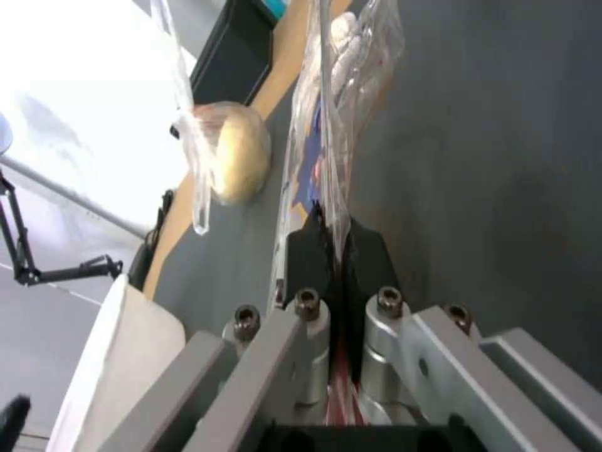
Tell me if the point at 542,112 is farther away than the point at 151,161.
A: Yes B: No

B

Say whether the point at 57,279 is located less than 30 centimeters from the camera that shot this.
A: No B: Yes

A

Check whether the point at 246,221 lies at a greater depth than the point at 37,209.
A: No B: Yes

A

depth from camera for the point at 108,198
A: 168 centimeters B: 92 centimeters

B

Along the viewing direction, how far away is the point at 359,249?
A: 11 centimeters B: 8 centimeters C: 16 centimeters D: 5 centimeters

A

